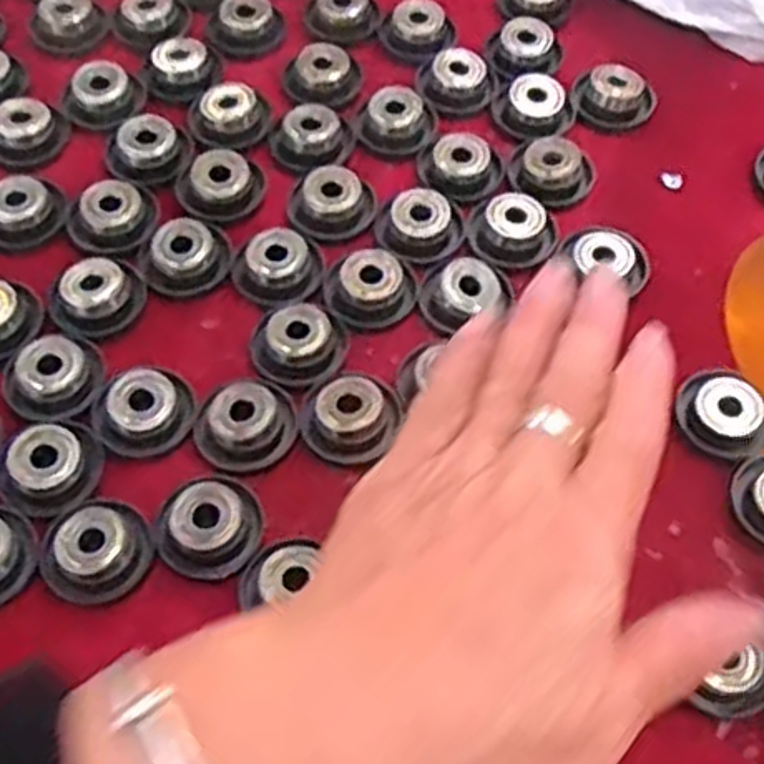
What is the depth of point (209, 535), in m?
0.30
